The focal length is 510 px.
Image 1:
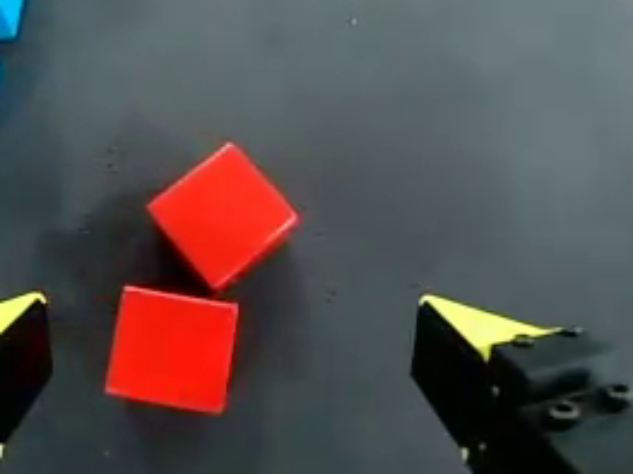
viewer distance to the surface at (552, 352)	3.1 inches
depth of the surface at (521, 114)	7.9 inches
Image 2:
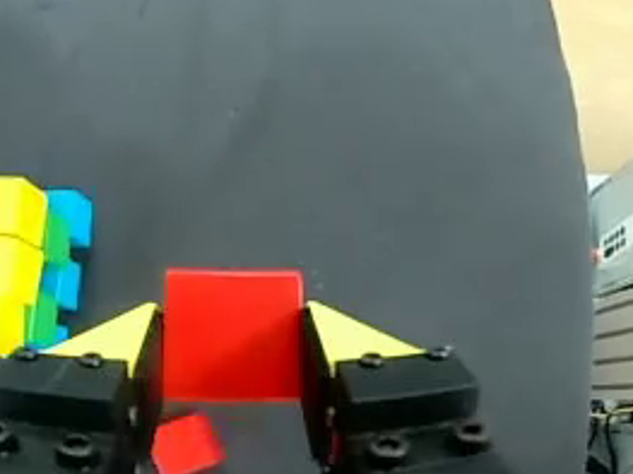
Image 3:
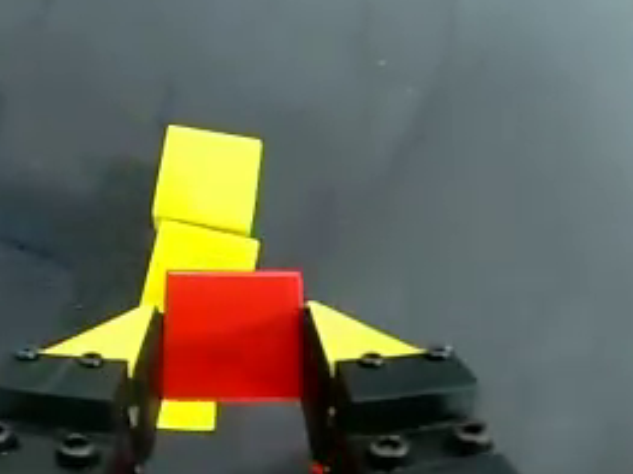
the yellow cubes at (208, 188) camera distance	6.0 inches
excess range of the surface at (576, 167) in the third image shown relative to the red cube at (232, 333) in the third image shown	7.9 inches
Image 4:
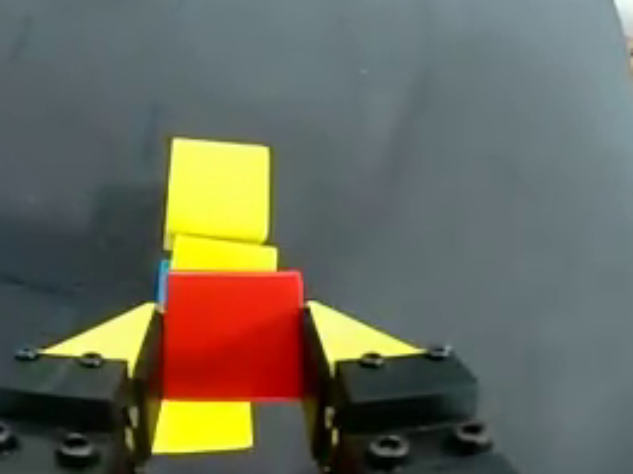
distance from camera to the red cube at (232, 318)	4.3 inches
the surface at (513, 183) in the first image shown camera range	7.6 inches
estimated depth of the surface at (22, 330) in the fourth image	7.9 inches
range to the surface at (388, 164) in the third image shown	10.7 inches
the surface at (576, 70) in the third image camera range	13.0 inches
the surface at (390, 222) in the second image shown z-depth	12.6 inches
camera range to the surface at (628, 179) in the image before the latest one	12.8 inches
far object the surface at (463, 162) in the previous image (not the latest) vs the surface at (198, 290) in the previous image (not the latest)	the surface at (463, 162) in the previous image (not the latest)
